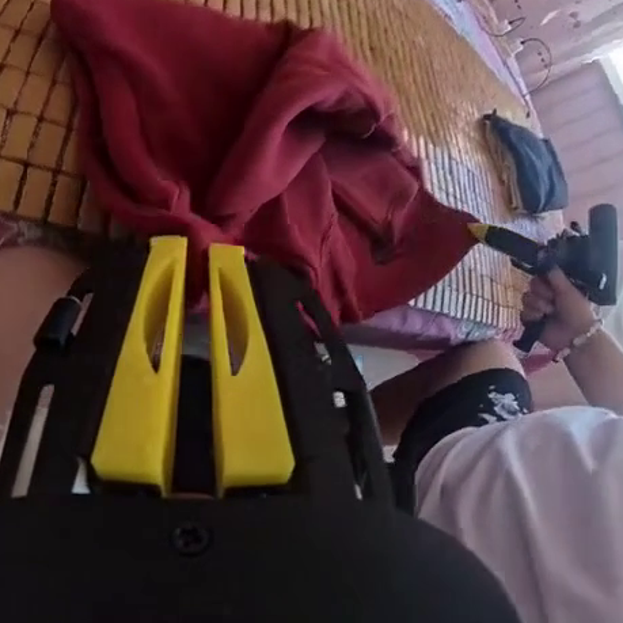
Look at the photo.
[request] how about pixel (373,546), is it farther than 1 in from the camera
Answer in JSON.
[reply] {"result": true}
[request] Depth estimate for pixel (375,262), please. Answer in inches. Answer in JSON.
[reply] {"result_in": 15.2}
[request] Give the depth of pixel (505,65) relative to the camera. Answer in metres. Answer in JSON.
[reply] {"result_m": 1.112}
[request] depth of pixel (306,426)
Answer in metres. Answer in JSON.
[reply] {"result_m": 0.075}
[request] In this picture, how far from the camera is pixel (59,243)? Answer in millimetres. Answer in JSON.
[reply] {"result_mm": 225}
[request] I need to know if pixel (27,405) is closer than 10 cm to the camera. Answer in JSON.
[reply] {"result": true}
